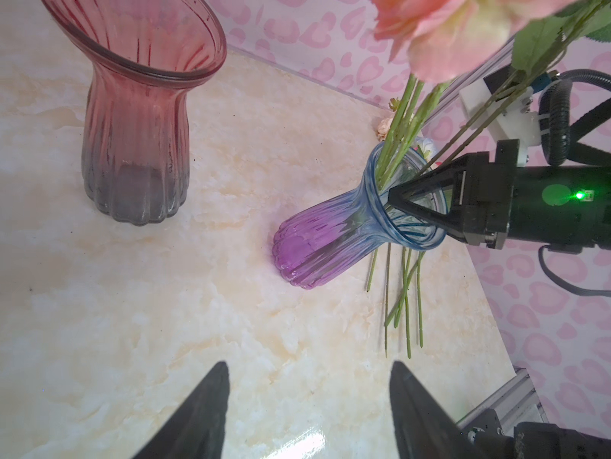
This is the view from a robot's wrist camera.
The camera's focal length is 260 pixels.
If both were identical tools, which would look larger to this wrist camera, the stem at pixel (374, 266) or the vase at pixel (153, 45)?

the vase

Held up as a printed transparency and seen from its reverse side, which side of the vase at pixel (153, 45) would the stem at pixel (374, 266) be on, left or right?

left

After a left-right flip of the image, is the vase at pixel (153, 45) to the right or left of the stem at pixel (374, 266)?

right

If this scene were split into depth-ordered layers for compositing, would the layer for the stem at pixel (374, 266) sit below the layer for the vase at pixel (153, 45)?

yes

